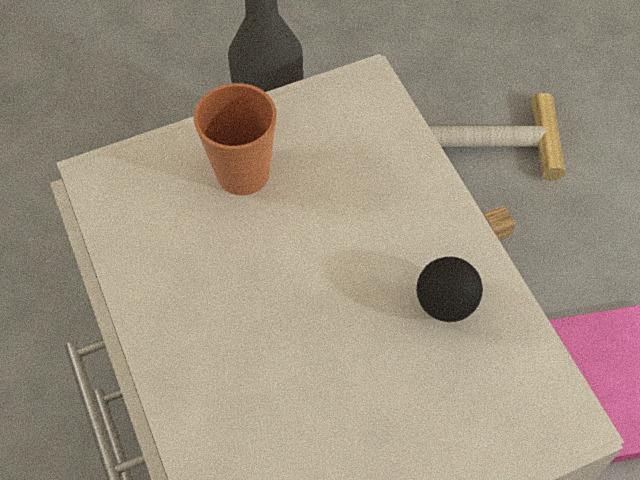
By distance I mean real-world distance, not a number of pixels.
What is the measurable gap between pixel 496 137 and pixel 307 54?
270mm

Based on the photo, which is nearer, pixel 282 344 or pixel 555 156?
pixel 282 344

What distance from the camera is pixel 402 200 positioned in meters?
0.800

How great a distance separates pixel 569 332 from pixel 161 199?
0.445 meters

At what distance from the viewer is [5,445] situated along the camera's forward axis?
0.922m

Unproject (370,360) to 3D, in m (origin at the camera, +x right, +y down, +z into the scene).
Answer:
(0.040, 0.094, 0.724)

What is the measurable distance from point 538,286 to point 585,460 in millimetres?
349

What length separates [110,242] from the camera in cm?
78.1

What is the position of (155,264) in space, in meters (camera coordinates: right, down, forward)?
(-0.137, 0.020, 0.769)

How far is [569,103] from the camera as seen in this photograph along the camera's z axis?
44.85 inches

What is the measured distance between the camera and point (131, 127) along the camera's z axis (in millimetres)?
1125

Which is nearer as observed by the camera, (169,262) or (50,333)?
(169,262)

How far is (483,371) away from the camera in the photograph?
2.358 feet

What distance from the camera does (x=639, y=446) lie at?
89.6 cm

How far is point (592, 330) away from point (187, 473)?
0.478 metres

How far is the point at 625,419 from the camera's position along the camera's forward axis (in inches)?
35.82

